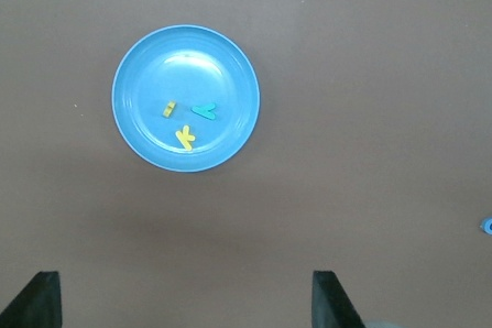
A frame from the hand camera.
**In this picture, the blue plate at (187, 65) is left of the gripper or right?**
left

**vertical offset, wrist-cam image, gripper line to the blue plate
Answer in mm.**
up: 99

